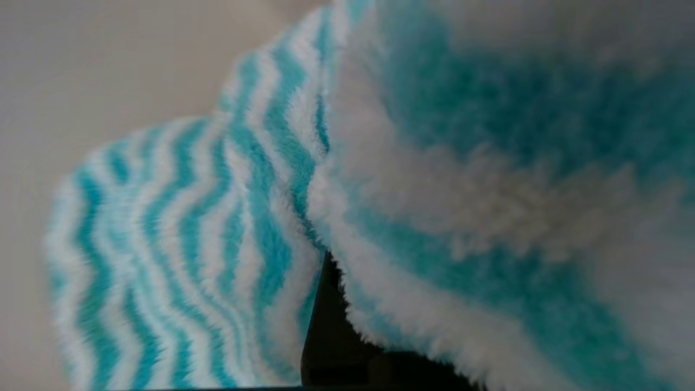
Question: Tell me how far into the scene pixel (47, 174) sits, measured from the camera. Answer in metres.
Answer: approx. 0.180 m

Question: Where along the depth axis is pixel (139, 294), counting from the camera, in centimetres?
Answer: approx. 14.6 cm

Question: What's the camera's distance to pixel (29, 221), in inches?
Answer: approx. 6.7 in

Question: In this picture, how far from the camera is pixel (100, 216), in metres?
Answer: approx. 0.150 m

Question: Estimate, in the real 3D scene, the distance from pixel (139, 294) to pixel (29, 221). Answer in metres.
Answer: approx. 0.079 m

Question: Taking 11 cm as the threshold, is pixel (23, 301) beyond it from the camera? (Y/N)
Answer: Y

